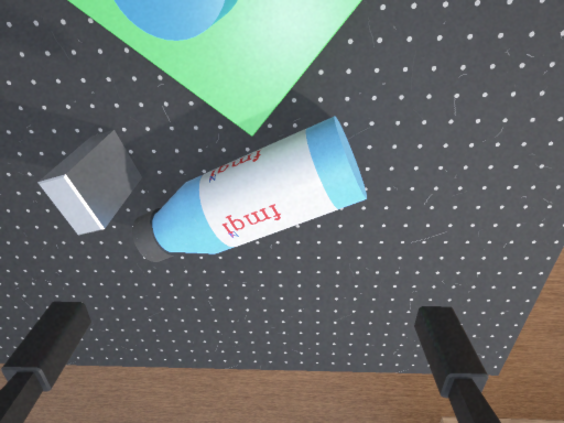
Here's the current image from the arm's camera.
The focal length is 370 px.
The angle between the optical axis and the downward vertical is 35°.
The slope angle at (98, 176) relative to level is 90°.
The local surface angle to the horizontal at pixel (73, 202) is 1°.
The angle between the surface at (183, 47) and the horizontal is 0°.
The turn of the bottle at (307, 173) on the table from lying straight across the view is 27°.
